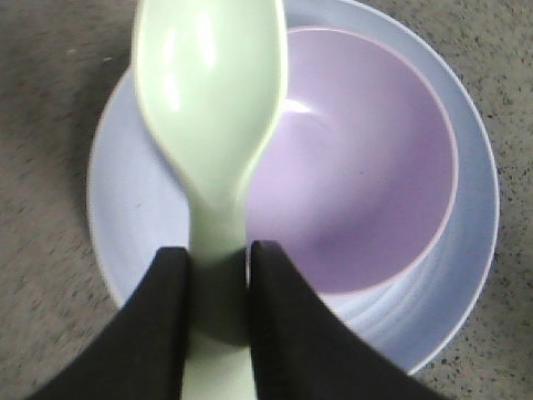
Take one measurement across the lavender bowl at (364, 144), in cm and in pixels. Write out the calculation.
Physical size ≈ 12.7 cm
Edges: (327, 293), (388, 48)
Apparent size = √((388 − 327)² + (293 − 48)²) = 252 px
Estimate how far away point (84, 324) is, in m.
0.30
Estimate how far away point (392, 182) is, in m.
0.30
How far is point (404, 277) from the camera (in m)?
0.31
